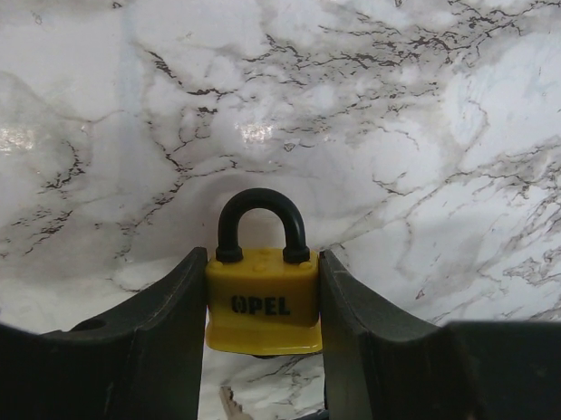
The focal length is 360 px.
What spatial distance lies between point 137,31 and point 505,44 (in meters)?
0.159

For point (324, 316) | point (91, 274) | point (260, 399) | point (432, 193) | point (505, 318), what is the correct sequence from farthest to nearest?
point (505, 318), point (260, 399), point (432, 193), point (91, 274), point (324, 316)

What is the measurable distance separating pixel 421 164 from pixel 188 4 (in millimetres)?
130

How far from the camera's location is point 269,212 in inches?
6.34

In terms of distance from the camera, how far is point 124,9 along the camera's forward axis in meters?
0.105

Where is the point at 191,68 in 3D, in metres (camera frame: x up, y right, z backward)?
(0.048, -0.030, -0.120)

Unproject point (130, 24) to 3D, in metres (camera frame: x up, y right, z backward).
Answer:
(0.057, -0.046, -0.108)

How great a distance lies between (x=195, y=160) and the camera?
137mm

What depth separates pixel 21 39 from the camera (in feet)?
0.328

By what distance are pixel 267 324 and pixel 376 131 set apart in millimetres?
96

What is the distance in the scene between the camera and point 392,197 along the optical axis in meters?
0.185

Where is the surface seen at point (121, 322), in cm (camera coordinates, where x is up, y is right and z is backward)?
(-2.4, -3.3, -7.4)

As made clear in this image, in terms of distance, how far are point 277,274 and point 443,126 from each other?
11.3 cm

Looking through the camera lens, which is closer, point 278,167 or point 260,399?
point 278,167

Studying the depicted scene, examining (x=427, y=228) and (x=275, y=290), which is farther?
(x=427, y=228)

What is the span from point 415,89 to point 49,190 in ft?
0.499

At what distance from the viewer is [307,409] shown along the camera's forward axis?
0.264 metres

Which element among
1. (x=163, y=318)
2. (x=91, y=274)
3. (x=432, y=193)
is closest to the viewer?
(x=163, y=318)

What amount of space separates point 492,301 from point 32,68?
1.076ft

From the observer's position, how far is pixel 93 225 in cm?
13.5

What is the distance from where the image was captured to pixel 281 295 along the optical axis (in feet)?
0.425

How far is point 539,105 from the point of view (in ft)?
0.628
